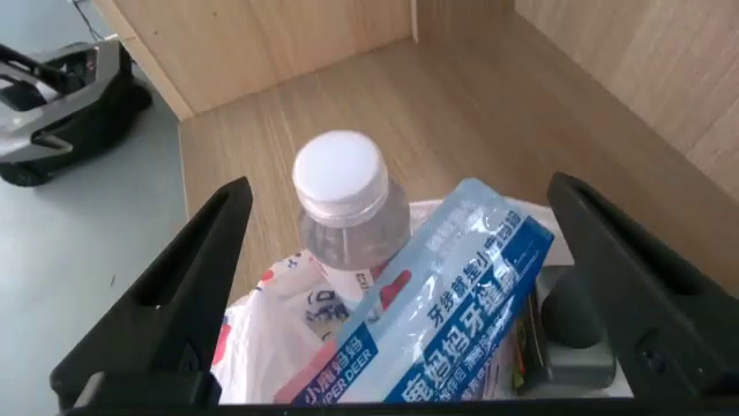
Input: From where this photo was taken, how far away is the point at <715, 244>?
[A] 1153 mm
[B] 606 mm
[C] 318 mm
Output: C
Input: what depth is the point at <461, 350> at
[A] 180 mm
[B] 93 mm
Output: A
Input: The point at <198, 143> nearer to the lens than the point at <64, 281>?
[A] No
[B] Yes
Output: B
